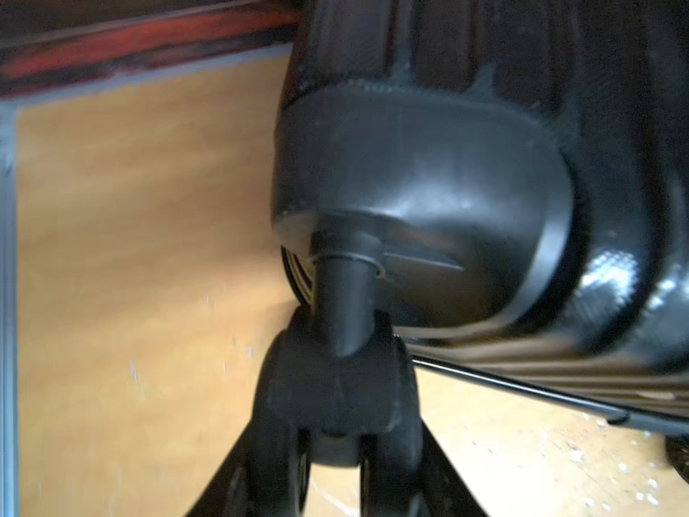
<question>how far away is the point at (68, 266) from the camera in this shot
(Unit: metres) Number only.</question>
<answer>0.259</answer>
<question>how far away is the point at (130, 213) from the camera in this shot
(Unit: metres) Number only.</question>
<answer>0.278</answer>
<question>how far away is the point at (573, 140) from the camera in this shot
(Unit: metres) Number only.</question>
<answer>0.068</answer>
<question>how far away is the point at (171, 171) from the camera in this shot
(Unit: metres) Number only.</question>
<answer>0.295</answer>
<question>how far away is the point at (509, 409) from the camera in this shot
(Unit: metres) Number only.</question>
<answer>0.274</answer>
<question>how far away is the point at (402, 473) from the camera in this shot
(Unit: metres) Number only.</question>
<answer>0.062</answer>
